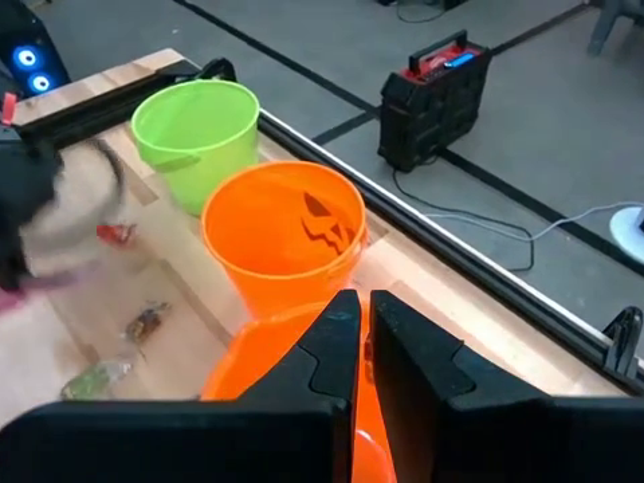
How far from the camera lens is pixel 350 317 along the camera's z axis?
3.41 inches

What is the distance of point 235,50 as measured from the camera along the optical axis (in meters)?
2.752

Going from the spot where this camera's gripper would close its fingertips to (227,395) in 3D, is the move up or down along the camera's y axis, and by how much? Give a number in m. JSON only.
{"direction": "down", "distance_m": 0.077}

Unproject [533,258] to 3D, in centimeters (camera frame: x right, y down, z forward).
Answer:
(78.8, 6.2, 160.5)

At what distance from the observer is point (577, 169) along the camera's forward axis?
76.24 inches

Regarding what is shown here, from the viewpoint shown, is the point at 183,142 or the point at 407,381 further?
the point at 183,142

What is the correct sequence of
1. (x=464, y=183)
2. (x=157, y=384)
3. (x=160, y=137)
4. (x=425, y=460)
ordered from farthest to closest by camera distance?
(x=464, y=183) > (x=160, y=137) > (x=157, y=384) > (x=425, y=460)

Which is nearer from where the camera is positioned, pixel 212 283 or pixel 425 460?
pixel 425 460

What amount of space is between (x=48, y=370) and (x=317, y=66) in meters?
2.450

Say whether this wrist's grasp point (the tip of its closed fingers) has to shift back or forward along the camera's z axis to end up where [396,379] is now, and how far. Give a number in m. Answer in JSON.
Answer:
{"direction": "back", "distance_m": 0.029}

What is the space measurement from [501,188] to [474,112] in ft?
1.348

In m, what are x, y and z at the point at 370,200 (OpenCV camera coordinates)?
(0.061, -0.051, 0.542)

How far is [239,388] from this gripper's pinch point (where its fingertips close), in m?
0.201

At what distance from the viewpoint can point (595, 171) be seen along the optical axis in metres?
1.926

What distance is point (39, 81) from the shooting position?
6.148ft

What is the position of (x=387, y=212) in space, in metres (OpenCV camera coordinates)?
(0.079, -0.035, 0.530)

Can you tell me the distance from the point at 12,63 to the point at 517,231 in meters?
2.142

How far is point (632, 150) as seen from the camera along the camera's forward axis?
2011 mm

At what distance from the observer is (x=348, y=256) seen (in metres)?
0.354

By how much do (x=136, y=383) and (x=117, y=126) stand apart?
1.477 feet

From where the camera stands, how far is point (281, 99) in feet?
7.724

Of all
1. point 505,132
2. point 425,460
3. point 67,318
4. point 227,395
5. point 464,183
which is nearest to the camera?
point 425,460

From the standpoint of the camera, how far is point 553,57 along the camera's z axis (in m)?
2.615

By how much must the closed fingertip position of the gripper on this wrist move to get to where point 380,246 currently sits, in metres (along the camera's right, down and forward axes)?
(0.056, -0.013, 0.401)

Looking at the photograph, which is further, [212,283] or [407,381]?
[212,283]

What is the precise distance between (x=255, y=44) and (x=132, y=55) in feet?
2.541

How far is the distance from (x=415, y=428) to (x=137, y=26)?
11.736 feet
